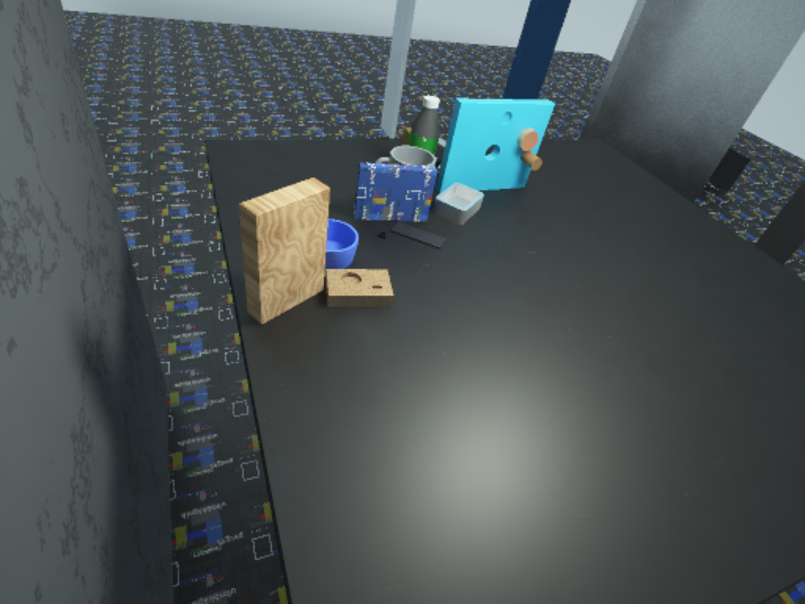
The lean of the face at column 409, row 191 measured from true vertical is 0 deg.
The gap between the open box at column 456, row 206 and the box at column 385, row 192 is 0.026 metres.
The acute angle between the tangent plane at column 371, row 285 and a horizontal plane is 1 deg.
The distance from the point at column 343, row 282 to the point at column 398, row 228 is 0.194 metres.
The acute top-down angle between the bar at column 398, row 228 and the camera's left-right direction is 21 deg.
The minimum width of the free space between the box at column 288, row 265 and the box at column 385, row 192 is 0.187 metres.
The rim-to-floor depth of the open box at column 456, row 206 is 0.024 metres.
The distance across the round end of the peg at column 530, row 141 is 0.041 metres.
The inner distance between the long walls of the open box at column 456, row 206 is 0.052 metres.
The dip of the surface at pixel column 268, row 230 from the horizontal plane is 90 deg.
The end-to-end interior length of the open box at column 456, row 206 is 0.080 metres.
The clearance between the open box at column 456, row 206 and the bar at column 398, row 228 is 0.064 metres.
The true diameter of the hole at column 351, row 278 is 0.030 metres.
